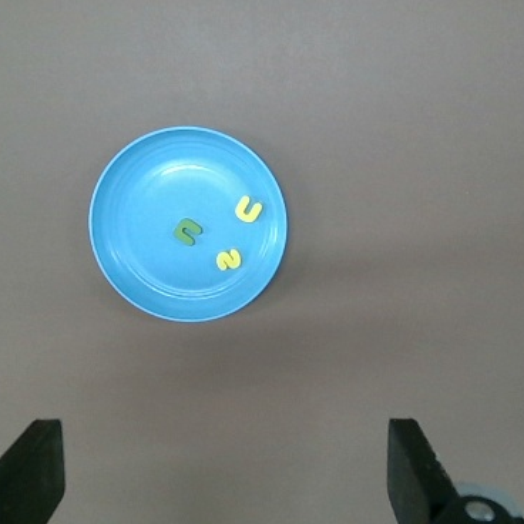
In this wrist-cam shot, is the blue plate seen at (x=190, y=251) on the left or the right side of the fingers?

left

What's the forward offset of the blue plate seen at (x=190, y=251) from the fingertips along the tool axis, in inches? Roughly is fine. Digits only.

16

